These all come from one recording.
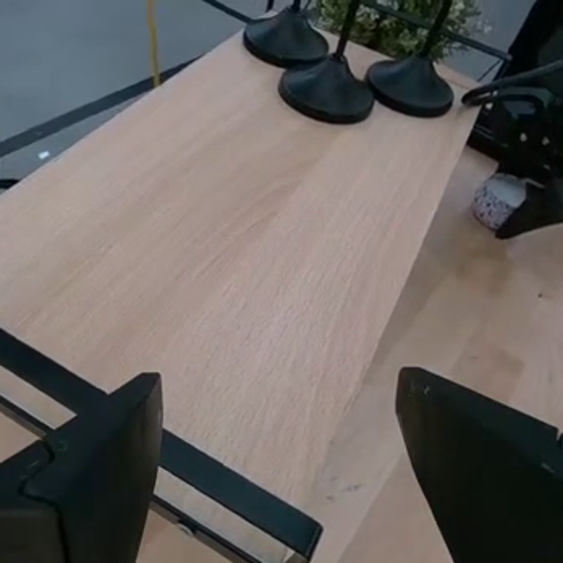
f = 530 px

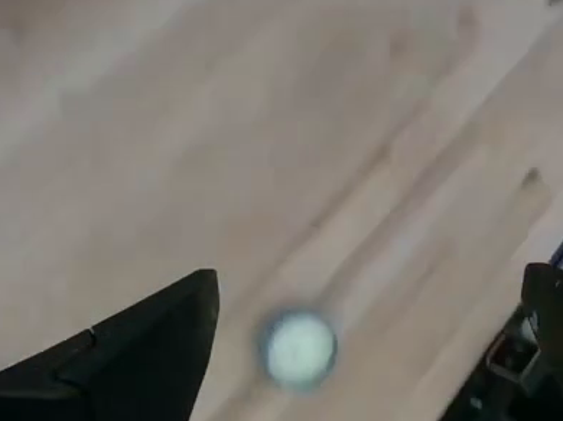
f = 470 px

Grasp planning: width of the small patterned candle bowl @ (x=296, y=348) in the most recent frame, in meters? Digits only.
0.062
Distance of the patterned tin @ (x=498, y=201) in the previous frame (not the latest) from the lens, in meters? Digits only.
0.534
